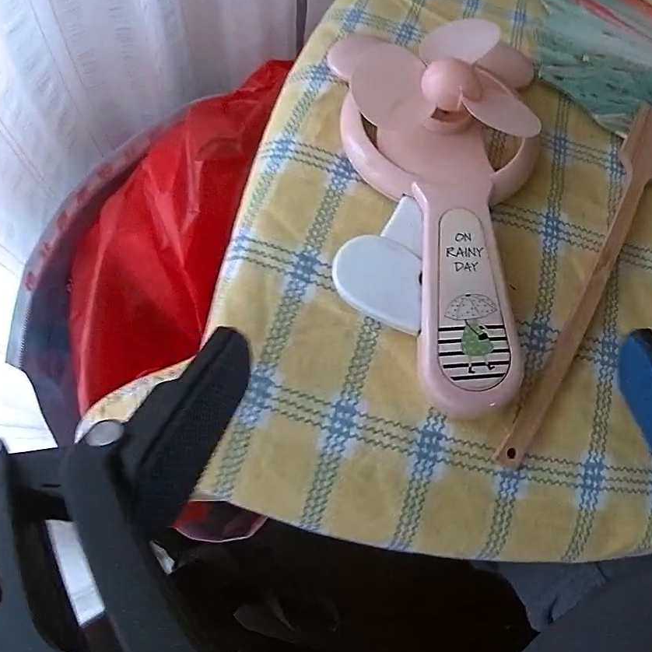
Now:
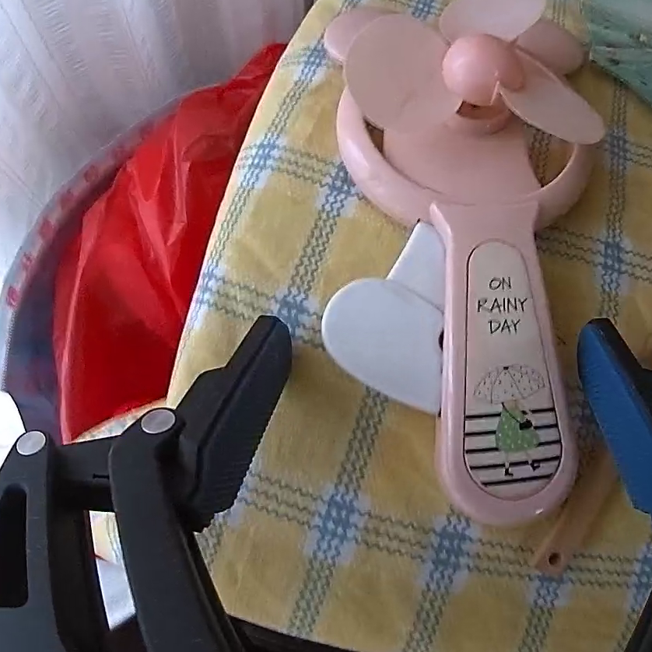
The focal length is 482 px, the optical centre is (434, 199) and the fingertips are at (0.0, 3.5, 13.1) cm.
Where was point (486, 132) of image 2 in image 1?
[454, 131]
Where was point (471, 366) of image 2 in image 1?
[443, 294]
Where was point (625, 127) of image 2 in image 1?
[566, 130]
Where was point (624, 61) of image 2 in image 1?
[567, 77]
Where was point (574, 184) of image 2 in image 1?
[521, 170]
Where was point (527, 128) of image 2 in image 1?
[486, 128]
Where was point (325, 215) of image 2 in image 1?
[332, 193]
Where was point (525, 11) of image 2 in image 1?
[485, 40]
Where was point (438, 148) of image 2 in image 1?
[417, 143]
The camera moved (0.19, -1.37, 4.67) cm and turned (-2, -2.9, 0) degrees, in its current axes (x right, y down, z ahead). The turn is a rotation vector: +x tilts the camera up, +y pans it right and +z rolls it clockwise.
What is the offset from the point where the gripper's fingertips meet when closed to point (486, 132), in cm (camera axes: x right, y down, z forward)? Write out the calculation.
In image 1: (454, 131)
Lens distortion: too large to triangulate
Depth ≈ 14.0 cm
Right of the camera = (x − centre x) × depth ÷ focal length = (486 − 434) × 14.0 ÷ 482 = 1.5 cm
Down from the camera = (y − centre y) × depth ÷ focal length = (132 − 199) × 14.0 ÷ 482 = -1.9 cm
Offset = (right, down, depth) − fingertips = (1.5, -1.9, 14.0) − (0.0, 3.5, 13.1) = (1.5, -5.4, 0.9) cm
If I closed now, would that point be between the fingertips? no
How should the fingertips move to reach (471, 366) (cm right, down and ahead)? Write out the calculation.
In image 1: (443, 294)
Lens distortion: small
With the camera's turn undone = (443, 294) rotated by (2, 2.9, 0) degrees = (467, 277)
Shift in y = 277 − 366 = -89 px
Pixels from centre = 277 − 199 = 78 px
Depth = (focal length × move down − pixels from centre × move ahead) ÷ shift = (482 × (-1.37) − 78 × 4.67) ÷ (-89) = (-660.34 − 364.26) ÷ (-89) = -1024.6 ÷ (-89) = 11.5 cm
Right of the camera ≈ 0.9 cm
Down from the camera ≈ 4.2 cm
Offset = (right, down, depth) − fingertips = (0.9, 4.2, 11.5) − (0.0, 3.5, 13.1) = (0.9, 0.7, -1.6) cm
If I closed now, would that point be between the fingertips? yes
